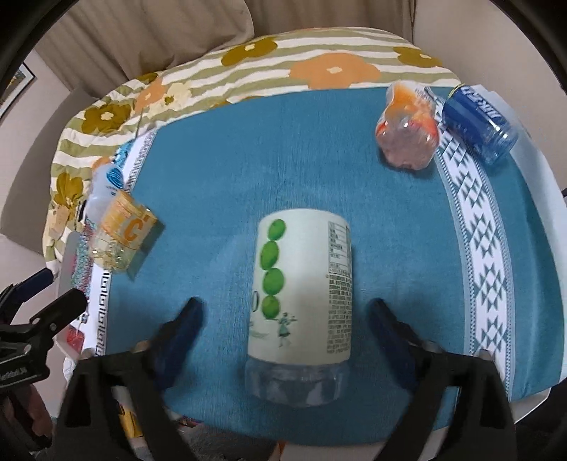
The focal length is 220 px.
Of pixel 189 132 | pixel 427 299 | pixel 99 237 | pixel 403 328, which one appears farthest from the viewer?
pixel 189 132

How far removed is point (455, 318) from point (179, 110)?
3.073 feet

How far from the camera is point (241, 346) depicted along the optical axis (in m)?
0.161

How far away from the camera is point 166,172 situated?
0.252 meters

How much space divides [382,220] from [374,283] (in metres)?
0.054

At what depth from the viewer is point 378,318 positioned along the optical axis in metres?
0.092

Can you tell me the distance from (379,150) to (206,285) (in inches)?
8.40

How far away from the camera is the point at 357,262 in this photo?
0.164 meters

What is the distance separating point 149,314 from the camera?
0.621ft

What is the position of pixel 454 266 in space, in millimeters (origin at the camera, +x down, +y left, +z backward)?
(21, -145, -142)

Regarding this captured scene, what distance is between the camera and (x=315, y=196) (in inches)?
7.50

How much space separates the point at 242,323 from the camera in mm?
167

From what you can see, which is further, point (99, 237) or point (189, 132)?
point (189, 132)

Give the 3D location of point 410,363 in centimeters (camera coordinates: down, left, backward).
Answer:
(4.7, -4.9, -6.4)

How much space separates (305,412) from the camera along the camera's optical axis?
0.131 meters

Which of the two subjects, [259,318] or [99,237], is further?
[99,237]

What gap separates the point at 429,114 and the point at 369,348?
0.199 metres

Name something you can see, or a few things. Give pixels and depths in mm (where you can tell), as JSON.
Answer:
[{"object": "blue can", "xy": [477, 119]}, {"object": "orange bottle", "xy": [408, 131], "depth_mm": 136}, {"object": "cup", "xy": [303, 294], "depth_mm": 104}, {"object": "blue cloth", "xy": [248, 160], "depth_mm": 223}]
